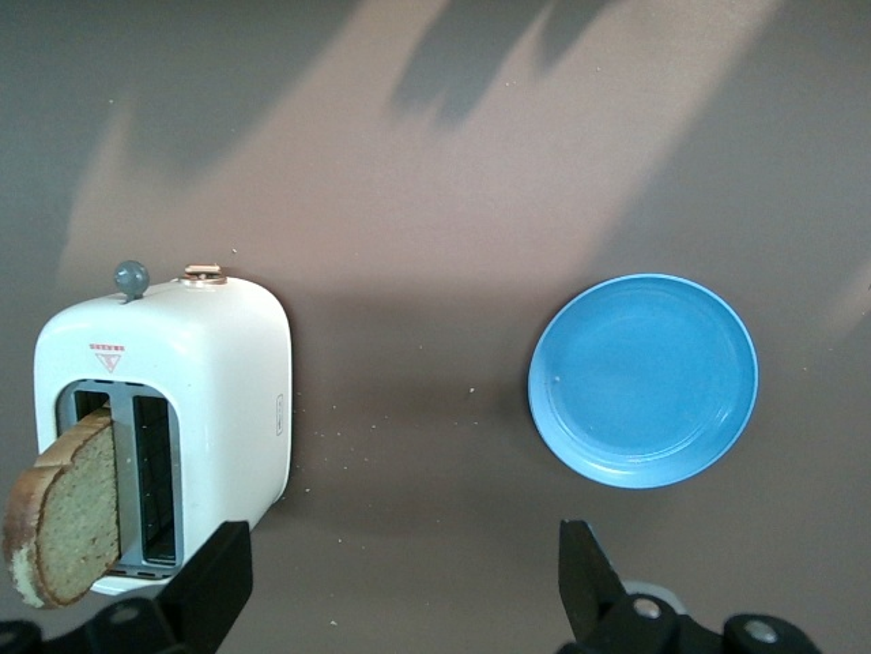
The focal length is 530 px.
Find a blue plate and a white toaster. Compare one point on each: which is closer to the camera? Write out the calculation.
Blue plate: at (643, 380), depth ≈ 48.5 cm
White toaster: at (206, 395), depth ≈ 35.5 cm
Compare the depths: 35.5 < 48.5
Answer: white toaster
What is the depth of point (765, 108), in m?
0.436
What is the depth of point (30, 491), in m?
0.301
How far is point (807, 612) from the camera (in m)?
0.527
